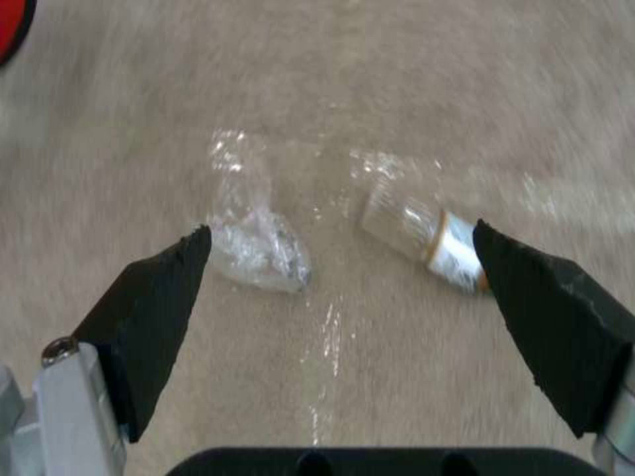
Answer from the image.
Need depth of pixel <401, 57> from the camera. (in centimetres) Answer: 47.7
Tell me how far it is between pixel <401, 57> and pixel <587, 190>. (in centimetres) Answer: 28.4
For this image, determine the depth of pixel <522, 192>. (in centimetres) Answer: 42.4
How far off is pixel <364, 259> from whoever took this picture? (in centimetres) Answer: 39.9
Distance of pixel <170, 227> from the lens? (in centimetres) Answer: 40.7
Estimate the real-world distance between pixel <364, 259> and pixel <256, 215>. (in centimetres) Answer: 14.3
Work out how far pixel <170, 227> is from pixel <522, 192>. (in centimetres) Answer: 45.9
